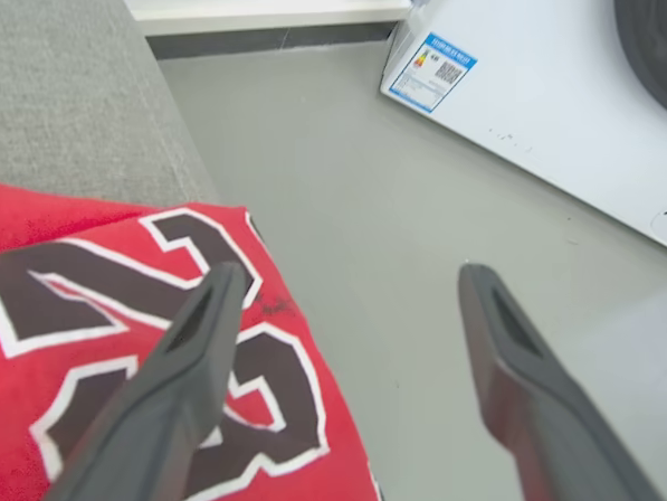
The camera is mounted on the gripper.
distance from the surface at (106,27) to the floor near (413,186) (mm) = 478
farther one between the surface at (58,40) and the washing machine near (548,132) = washing machine near (548,132)
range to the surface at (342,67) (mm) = 705
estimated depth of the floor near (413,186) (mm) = 659
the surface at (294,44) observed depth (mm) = 692
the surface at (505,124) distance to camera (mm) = 687
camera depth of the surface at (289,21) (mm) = 657
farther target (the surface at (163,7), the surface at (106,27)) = surface at (163,7)
